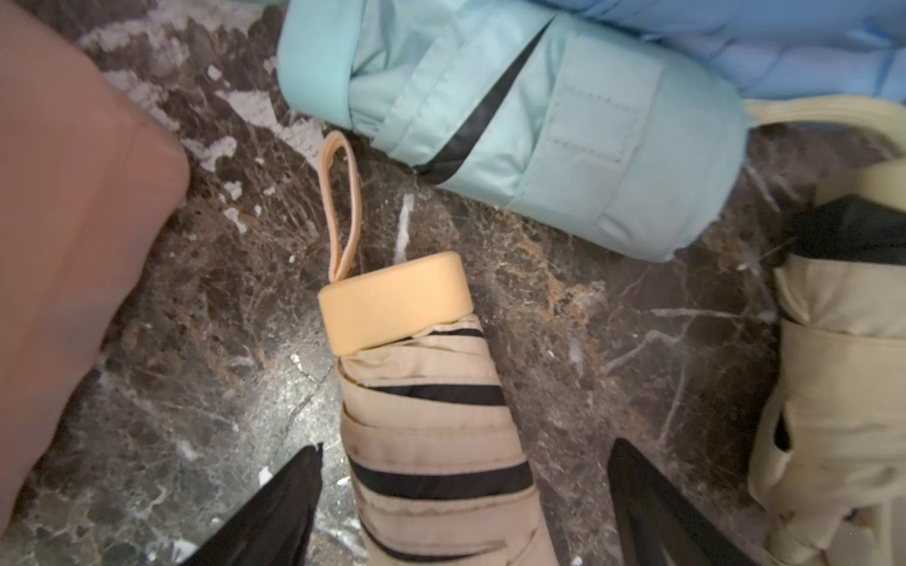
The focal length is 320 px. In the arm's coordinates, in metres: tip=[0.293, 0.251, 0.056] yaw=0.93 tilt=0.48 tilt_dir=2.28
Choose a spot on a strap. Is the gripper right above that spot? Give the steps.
Strap: pixel (816, 111)
Spot straight below the gripper: (462, 453)
Error right in the image ~ 0.132 m
Error up in the image ~ 0.112 m
Image right, in the arm's axes = (cos(yaw), sin(yaw)) = (cos(0.93), sin(0.93)) = (0.598, 0.802)
Image up, in the arm's axes = (-sin(yaw), cos(yaw)) = (-0.802, 0.598)
Move = error right * image right + error up * image up = 0.132 * (0.598, 0.802) + 0.112 * (-0.802, 0.598) = (-0.011, 0.173) m
New position = tip + move = (0.293, 0.251) + (-0.011, 0.173) = (0.282, 0.424) m
Length of the move = sqrt((-0.011)**2 + 0.173**2) = 0.173 m
Lined up (within 0.02 m)? 0.173 >= 0.02, so no
